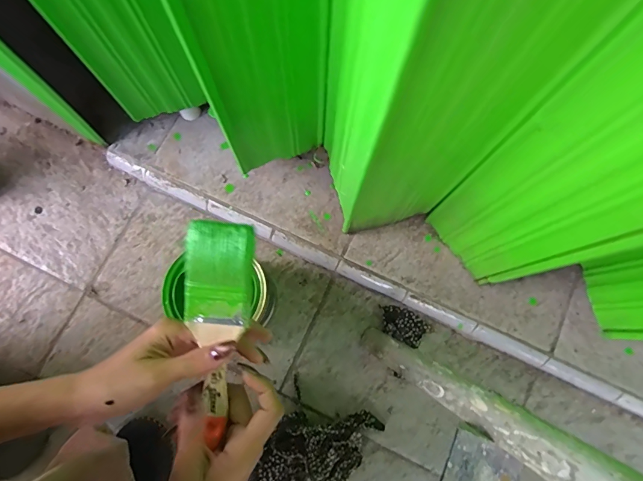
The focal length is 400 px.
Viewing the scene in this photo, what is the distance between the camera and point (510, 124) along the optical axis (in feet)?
0.965

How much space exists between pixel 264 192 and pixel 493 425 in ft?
1.261

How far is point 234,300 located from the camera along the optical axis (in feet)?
0.968

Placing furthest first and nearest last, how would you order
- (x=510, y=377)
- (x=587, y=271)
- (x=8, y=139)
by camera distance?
(x=8, y=139), (x=510, y=377), (x=587, y=271)

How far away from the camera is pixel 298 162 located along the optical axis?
55.9 centimetres

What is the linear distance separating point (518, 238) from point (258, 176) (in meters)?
0.335

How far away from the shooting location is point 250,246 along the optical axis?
0.949 ft

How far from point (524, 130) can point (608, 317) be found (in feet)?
0.986

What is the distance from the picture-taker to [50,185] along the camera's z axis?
1.866 ft

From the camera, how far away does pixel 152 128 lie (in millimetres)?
560

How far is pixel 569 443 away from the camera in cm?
24.1

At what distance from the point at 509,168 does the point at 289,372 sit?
36.4cm

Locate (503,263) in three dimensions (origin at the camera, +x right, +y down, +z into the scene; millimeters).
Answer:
(199, 25, 436)

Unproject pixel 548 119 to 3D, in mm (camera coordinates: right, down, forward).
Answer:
(152, -81, 267)

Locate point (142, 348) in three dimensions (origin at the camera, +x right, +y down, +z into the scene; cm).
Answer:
(-13.3, 8.1, 29.6)

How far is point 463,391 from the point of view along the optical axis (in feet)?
1.085

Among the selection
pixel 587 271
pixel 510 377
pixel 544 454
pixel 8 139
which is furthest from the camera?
pixel 8 139

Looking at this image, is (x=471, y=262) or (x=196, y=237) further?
(x=471, y=262)

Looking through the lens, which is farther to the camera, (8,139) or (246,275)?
(8,139)

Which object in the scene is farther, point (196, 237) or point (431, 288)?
point (431, 288)

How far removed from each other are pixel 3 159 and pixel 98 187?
145mm

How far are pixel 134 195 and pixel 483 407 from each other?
0.513 m

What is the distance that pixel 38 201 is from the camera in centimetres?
56.0
